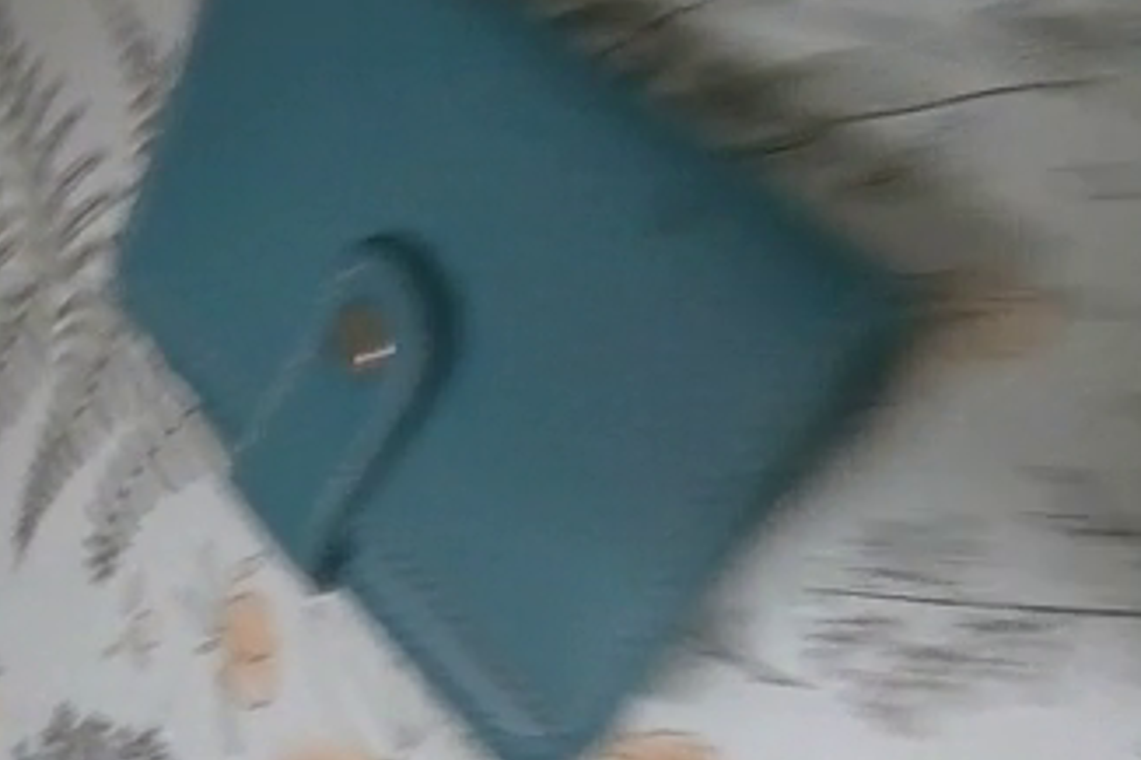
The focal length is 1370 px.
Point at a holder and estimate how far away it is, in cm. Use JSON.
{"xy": [512, 299], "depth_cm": 15.7}
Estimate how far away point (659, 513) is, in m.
0.15
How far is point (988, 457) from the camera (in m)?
0.14
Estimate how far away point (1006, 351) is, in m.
0.14
